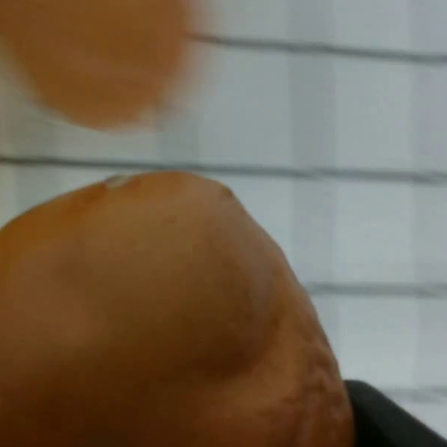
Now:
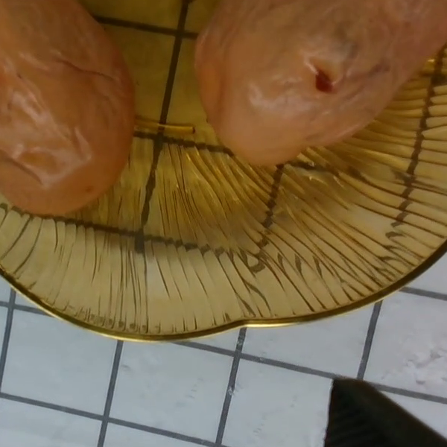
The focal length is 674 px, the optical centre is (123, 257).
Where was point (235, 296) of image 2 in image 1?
out of view
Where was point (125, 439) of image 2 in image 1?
out of view
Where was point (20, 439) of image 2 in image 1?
out of view
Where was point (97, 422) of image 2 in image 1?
out of view
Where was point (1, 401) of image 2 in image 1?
out of view
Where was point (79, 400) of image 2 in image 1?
out of view
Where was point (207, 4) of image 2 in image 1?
out of view
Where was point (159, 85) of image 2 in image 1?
out of view
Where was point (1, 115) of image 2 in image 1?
out of view
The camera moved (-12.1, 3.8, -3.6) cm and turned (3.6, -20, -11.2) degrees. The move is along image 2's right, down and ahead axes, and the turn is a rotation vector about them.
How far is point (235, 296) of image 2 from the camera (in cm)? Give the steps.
Same point in image 1: out of view, so can't triangulate
Depth ~ 25.1 cm
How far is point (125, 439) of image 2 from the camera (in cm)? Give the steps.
Same point in image 1: out of view, so can't triangulate
Depth ~ 29.1 cm
